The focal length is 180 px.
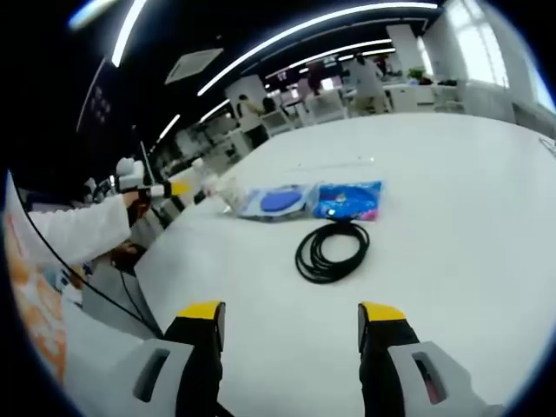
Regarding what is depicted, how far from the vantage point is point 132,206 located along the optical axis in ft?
0.985

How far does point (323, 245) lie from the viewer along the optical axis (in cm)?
28.9

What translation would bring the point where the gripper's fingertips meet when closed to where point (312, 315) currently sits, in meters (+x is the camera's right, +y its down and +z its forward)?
(0.019, 0.068, 0.077)

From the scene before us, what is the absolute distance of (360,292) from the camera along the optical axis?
202 mm

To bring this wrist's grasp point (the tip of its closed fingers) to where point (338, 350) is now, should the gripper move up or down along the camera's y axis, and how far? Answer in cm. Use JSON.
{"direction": "down", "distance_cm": 9.1}

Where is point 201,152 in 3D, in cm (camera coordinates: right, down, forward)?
(-247.0, -182.8, 458.6)

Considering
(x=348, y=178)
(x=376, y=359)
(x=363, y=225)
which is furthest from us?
(x=348, y=178)

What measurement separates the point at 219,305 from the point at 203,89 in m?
5.412

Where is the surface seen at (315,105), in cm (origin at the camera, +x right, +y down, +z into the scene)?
(38.3, -153.7, 218.9)

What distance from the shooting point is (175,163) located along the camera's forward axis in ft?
14.298

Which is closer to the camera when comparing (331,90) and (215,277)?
(215,277)

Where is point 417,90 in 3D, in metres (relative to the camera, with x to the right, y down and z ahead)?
(2.062, -2.010, 1.855)

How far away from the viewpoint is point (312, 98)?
2.130 metres

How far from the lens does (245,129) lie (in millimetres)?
3187

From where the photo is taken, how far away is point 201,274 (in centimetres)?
34.8

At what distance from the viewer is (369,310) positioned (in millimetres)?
87

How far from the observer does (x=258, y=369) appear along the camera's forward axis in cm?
16.4

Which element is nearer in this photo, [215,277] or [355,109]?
[215,277]

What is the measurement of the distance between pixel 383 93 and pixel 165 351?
312.2cm

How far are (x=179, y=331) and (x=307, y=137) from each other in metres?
0.920

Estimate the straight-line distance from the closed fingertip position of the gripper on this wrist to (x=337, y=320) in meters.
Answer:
0.101

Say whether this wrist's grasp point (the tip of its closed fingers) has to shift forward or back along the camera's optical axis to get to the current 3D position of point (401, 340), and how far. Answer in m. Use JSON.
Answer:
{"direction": "back", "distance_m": 0.071}

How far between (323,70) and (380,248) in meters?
3.474

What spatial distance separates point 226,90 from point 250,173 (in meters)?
4.972

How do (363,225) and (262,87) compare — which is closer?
(363,225)

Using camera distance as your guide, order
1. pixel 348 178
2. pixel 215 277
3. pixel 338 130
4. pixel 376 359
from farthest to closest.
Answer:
pixel 338 130, pixel 348 178, pixel 215 277, pixel 376 359
